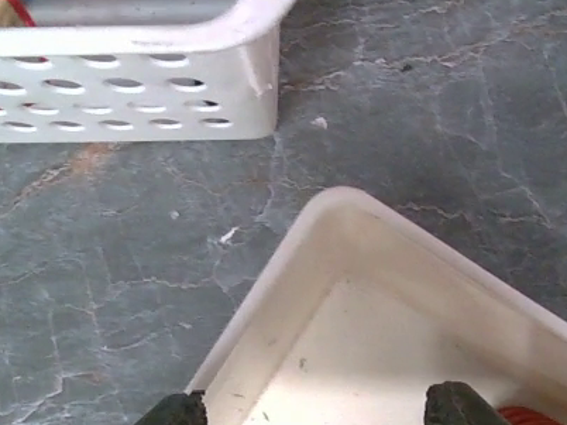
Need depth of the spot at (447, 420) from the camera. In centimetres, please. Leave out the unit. 8.1
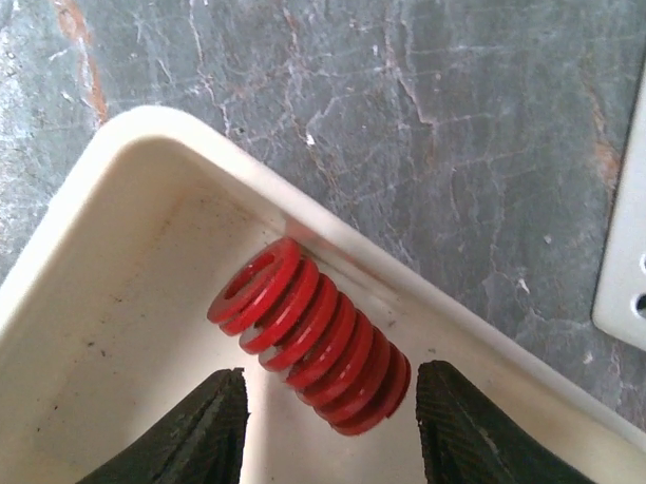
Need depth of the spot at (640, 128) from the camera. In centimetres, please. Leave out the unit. 14.2
